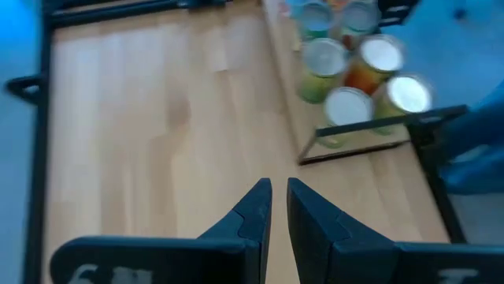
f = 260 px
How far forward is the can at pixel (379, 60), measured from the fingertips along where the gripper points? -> Something like 0.319 m.
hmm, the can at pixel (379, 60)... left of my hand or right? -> Pretty sure it's right.
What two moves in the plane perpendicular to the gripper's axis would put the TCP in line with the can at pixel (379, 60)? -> Move the gripper 0.183 m right and 0.044 m up.
